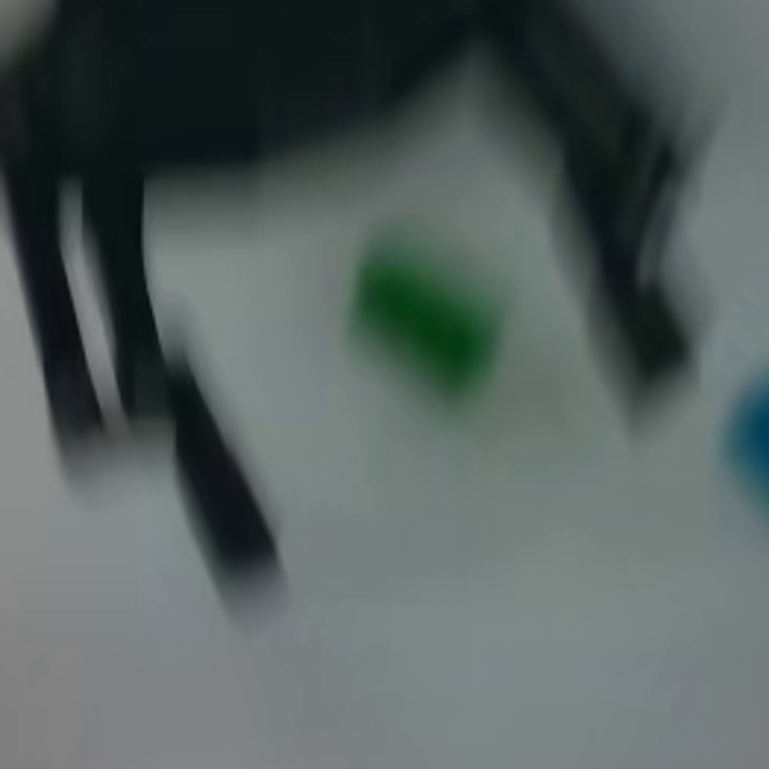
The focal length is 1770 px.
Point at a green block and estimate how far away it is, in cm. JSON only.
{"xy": [418, 312], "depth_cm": 37.7}
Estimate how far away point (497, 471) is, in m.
0.369
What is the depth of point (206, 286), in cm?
38.3
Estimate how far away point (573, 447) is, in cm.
37.0
